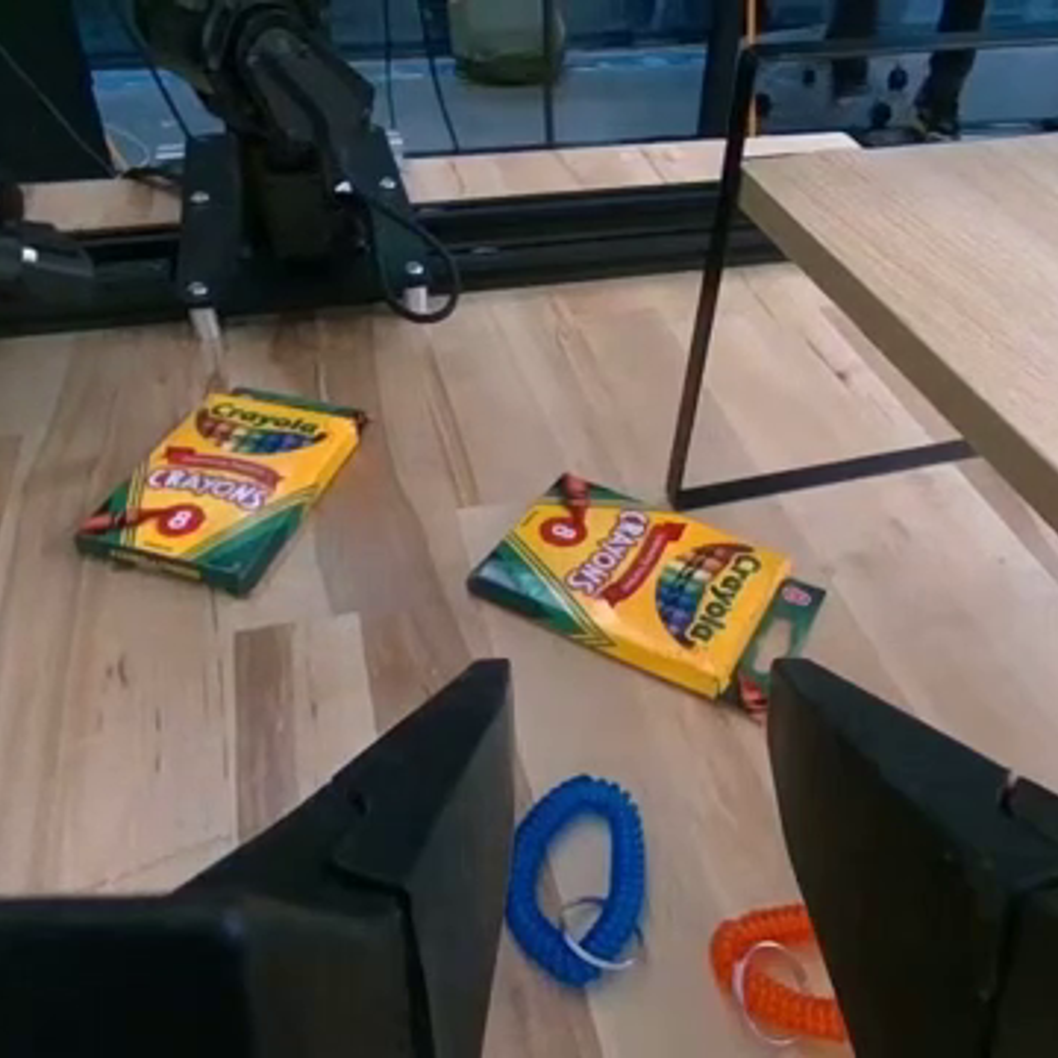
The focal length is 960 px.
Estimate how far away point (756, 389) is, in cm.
46.5
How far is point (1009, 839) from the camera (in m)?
0.07
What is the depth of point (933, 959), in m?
0.07
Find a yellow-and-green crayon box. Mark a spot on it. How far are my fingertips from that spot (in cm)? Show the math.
Where the fingertips would meet: pixel (659, 692), depth: about 10.9 cm
Yellow-and-green crayon box: pixel (618, 571), depth: about 35.1 cm
Forward = object depth - fingertip depth = 35.1 - 10.9 = 24.2 cm
Right of the fingertips: about 0.9 cm
Down from the fingertips: about -0.3 cm
Total distance = sqrt(forward^2 + right^2 + down^2) = sqrt(24.2^2 + 0.9^2 + (-0.3)^2) = 24.2 cm
